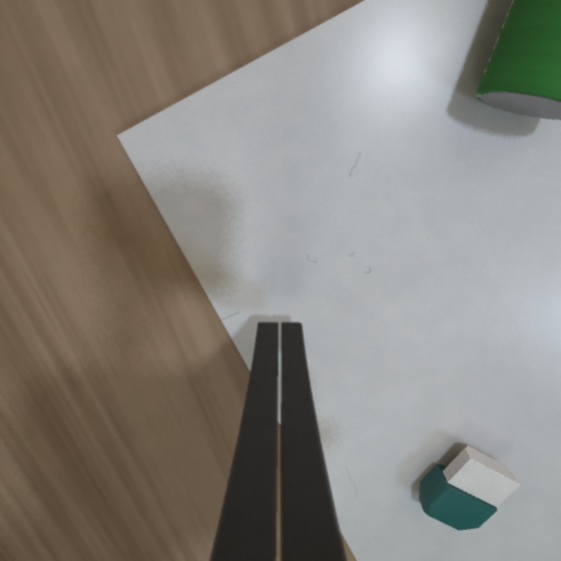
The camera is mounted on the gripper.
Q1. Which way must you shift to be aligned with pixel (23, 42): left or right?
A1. In this image, pixel (23, 42) sits on the gripper's left.

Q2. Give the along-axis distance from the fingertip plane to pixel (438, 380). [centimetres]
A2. Depth-wise, along the approach, pixel (438, 380) lies in front of the fingers by 0.8 cm.

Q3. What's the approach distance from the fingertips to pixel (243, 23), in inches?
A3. The approach depth from the fingertips to pixel (243, 23) is about 0.8 in.

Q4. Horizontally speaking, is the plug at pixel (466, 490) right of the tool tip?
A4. Yep.

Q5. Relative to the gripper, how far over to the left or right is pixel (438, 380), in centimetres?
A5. The side-to-side move that centers the gripper on pixel (438, 380) is 5.8 cm to the right.

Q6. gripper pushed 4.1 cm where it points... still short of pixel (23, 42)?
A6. Nope.

